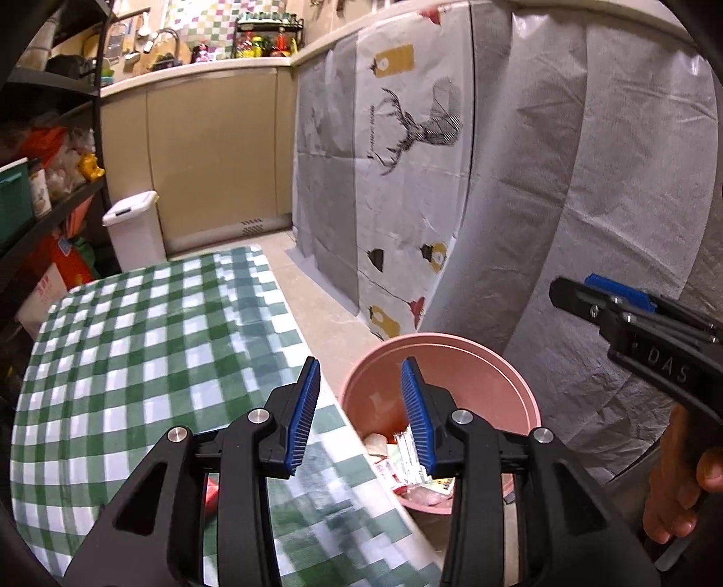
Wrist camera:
Depth comparison of the checked table at (136, 339) and the point at (299, 508): the farther is the checked table at (136, 339).
Judging by eye, the point at (308, 505) is 16.3 cm from the camera.
Relative to the camera, the point at (195, 444) sits at a depth of 6.3 cm.
Out of the point at (353, 344) and the point at (287, 312), closest to the camera is the point at (287, 312).
The vector from the point at (451, 72) to the checked table at (136, 339) has a length of 60.2 cm.
The estimated depth of the point at (263, 319) from the camera is 33.3 cm.
